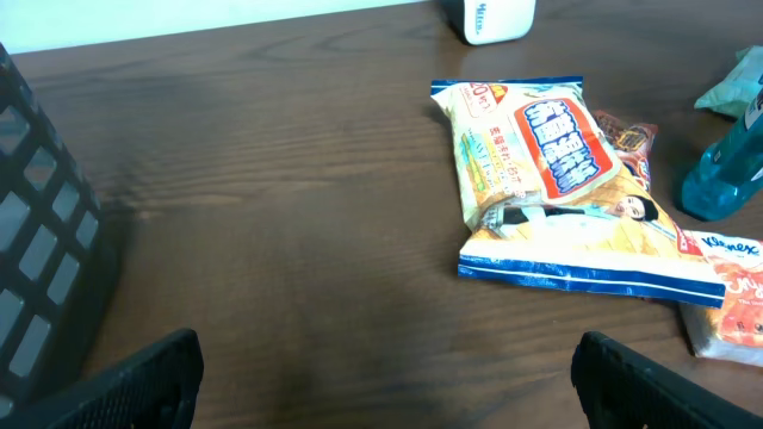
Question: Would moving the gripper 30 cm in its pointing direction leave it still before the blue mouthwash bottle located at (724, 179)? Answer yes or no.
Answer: no

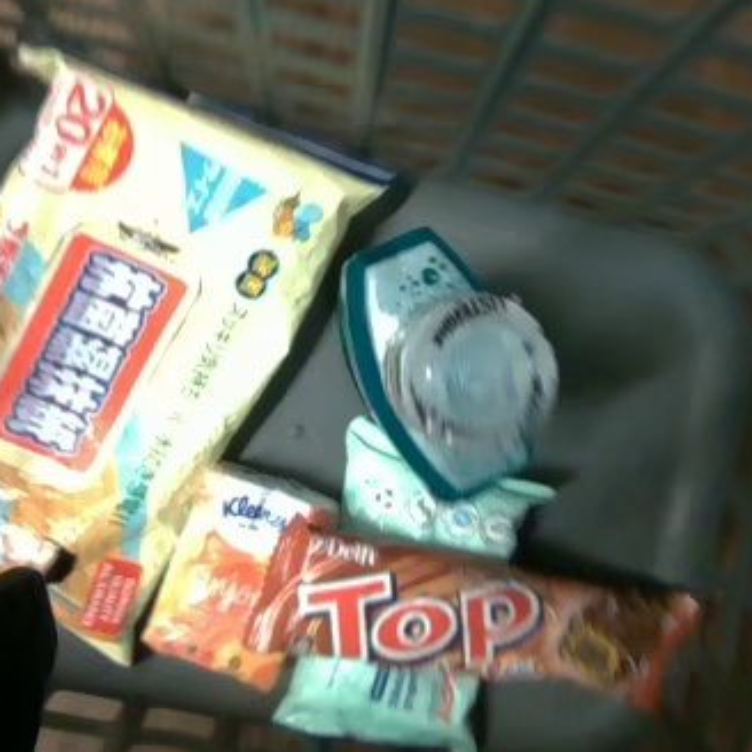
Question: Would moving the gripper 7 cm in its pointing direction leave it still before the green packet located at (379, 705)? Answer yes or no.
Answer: yes

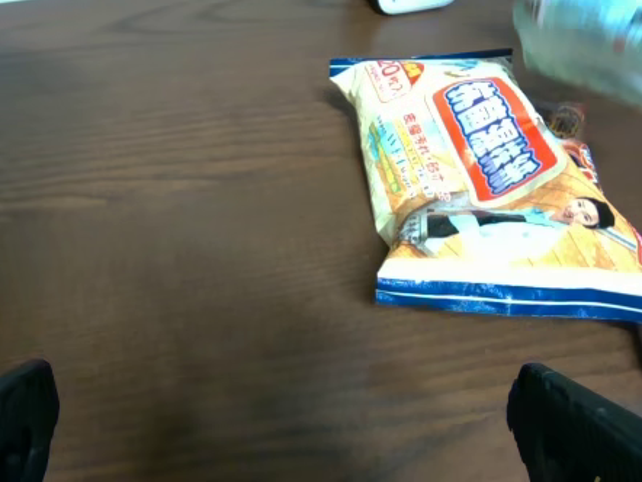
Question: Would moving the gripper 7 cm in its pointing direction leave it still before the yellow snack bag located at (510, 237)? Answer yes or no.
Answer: yes

